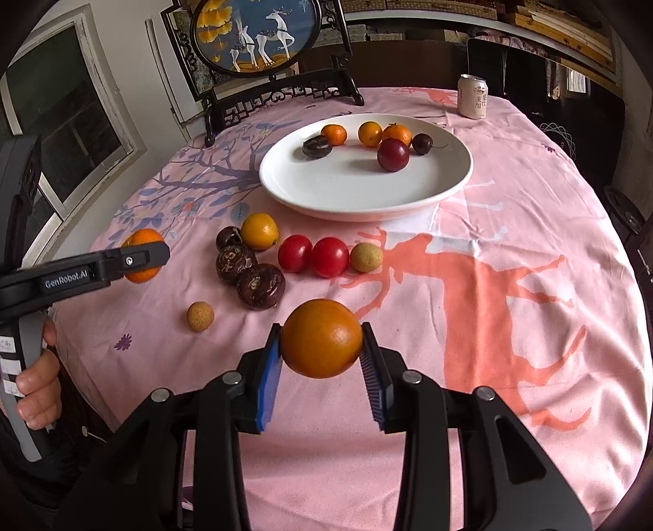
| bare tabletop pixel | Can't see any bare tabletop |
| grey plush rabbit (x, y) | Not in view |
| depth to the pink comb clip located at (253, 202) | Pink comb clip not found |
